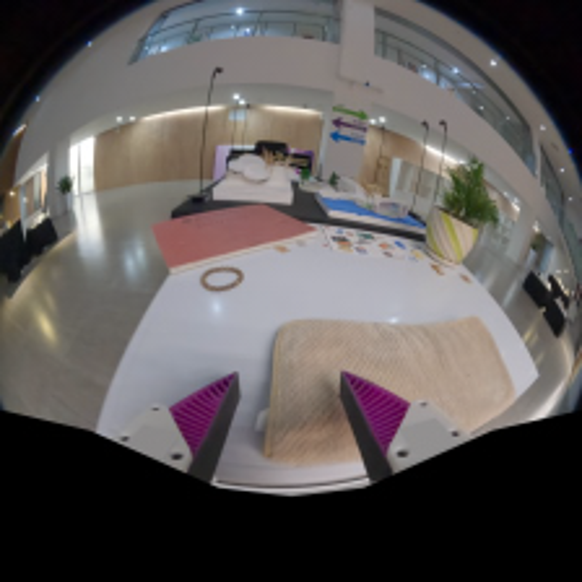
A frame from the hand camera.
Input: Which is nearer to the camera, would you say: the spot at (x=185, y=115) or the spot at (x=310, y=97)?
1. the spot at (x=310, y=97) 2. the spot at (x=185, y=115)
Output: 1. the spot at (x=310, y=97)
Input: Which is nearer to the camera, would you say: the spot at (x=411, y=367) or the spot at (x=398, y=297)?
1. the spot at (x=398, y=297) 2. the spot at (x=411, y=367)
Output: 2. the spot at (x=411, y=367)
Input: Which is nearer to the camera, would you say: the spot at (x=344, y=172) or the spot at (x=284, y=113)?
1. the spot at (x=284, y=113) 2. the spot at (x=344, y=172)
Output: 2. the spot at (x=344, y=172)
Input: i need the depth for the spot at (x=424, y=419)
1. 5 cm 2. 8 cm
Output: 2. 8 cm
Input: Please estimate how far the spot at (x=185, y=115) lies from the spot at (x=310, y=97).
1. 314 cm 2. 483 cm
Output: 1. 314 cm
